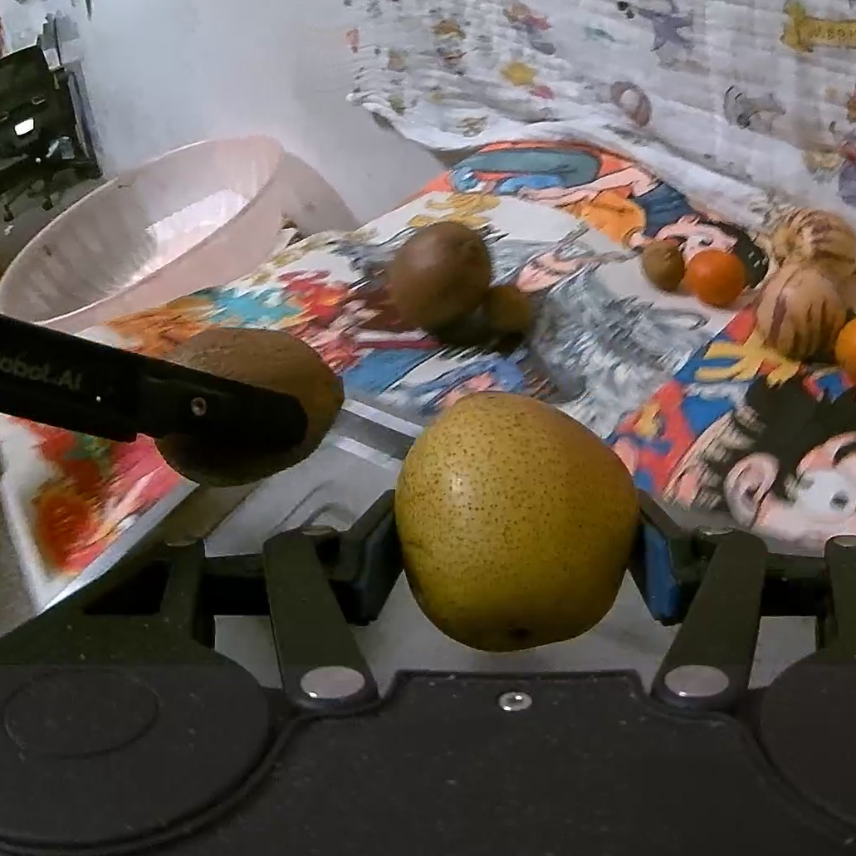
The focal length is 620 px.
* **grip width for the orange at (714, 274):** 3.5 cm
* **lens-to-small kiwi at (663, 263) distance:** 35.1 cm
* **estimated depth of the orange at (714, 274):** 33.8 cm
